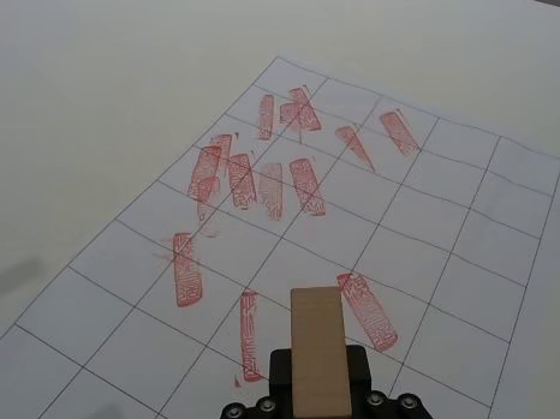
(1) point (203,76) further than 0.4 m from cam
Solution: no
(2) Can you tell me whether point (532,191) or point (255,78) is closer to the camera?
Solution: It looks like point (532,191) is nearer.
(3) What's the depth of point (133,186) in this frame?
Solution: It's about 0.270 m away.
